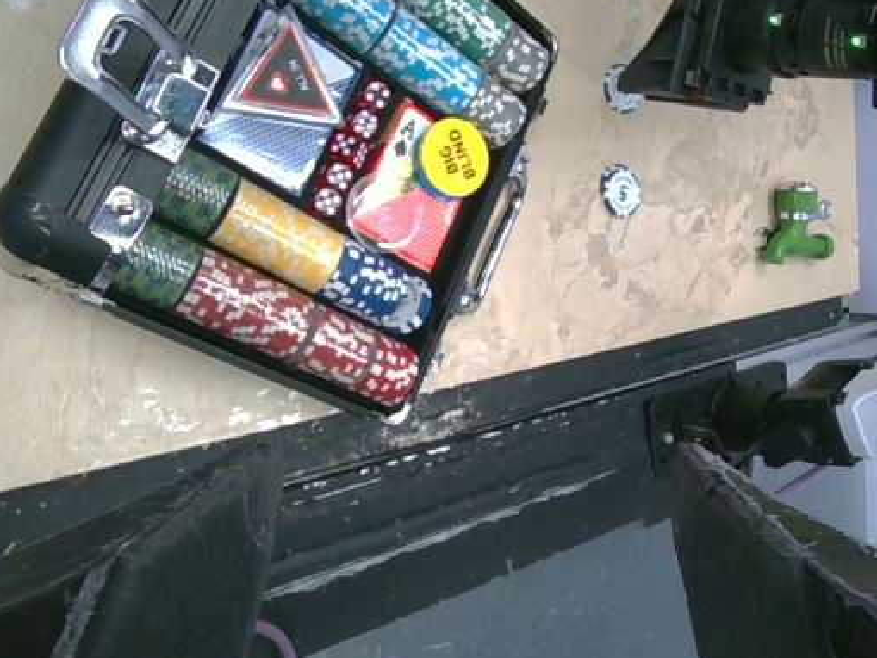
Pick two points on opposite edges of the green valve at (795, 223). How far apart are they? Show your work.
True size ≈ 7.1 cm
Edge pixels: (791, 185), (800, 255)
Size in pixels = √((800 - 791)² + (255 - 185)²) = 71 px
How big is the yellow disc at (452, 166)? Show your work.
True size ≈ 5.2 cm
Edge pixels: (452, 117), (452, 198)
Size in pixels = 198 - 117 = 81 px
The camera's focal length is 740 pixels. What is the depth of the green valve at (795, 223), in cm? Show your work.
Depth = focal length · true size / size in pixels = 740 · 7.1 / 71 = 74.0 cm
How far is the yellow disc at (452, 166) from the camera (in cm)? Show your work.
Depth = focal length · true size / size in pixels = 740 · 5.2 / 81 = 47.5 cm
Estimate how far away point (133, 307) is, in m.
0.378
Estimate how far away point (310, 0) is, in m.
0.416
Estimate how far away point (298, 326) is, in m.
0.415
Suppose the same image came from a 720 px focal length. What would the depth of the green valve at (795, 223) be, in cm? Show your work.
Depth = focal length · true size / size in pixels = 720 · 7.1 / 71 = 72.0 cm
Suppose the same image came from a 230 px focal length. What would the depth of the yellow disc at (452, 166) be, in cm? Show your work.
Depth = focal length · true size / size in pixels = 230 · 5.2 / 81 = 14.8 cm
